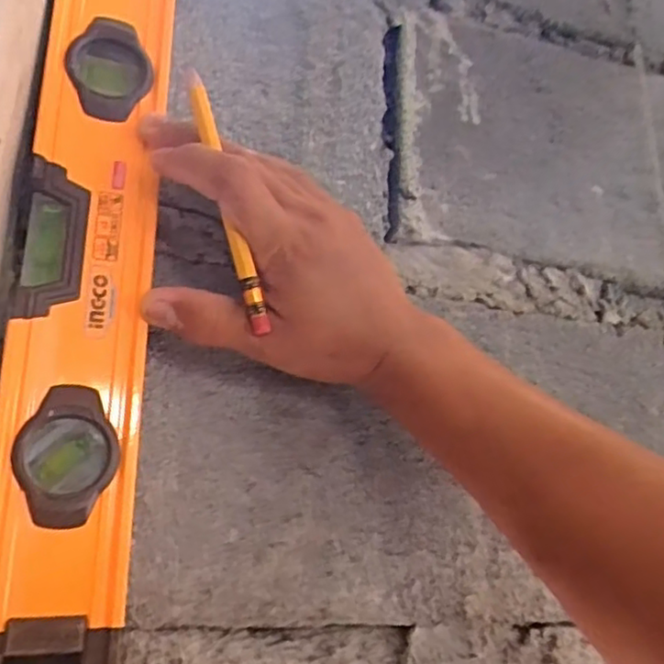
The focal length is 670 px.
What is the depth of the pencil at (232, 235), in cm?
32.2
